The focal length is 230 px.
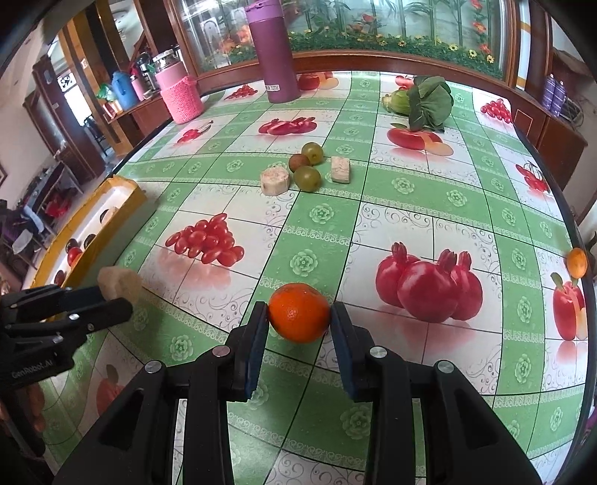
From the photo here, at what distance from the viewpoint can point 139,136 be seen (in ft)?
5.181

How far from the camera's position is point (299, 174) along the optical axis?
20.3 centimetres

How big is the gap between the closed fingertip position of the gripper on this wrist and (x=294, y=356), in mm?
33

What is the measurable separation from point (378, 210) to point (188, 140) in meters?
0.352

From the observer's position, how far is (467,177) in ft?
0.637

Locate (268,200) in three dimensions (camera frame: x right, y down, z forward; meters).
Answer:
(-0.027, -0.046, 0.214)

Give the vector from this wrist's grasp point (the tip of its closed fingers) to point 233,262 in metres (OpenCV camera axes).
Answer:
(-0.052, -0.025, 0.053)

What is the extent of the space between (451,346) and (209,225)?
0.227 meters

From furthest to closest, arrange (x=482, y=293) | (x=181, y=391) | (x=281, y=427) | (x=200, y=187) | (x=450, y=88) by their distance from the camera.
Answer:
(x=450, y=88) → (x=200, y=187) → (x=482, y=293) → (x=281, y=427) → (x=181, y=391)

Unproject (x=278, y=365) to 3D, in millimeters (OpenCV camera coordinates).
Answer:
(-12, 74, 133)

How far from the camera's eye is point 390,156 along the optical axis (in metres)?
0.227

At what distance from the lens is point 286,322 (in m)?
0.108

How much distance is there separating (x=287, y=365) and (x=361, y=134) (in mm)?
271

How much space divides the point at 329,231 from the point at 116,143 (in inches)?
98.63

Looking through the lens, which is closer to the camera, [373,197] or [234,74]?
[373,197]

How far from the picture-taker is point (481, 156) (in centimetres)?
21.1

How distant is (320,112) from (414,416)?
1.266 feet

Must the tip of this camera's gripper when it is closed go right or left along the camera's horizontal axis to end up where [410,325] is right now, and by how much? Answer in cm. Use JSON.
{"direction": "right", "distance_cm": 7.4}

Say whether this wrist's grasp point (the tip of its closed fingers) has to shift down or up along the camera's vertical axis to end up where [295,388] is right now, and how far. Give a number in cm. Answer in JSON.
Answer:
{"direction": "down", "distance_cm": 5.0}

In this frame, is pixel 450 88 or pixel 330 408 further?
pixel 450 88

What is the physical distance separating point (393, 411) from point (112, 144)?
2692mm

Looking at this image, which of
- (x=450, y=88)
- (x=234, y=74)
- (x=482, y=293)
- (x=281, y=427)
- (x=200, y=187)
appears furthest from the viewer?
(x=234, y=74)

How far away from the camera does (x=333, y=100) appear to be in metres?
0.340

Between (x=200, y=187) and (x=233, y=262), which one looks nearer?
(x=233, y=262)

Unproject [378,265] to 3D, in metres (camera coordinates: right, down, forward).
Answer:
(0.060, 0.012, 0.160)

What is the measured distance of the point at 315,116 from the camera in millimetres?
307

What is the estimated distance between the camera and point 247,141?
291 mm
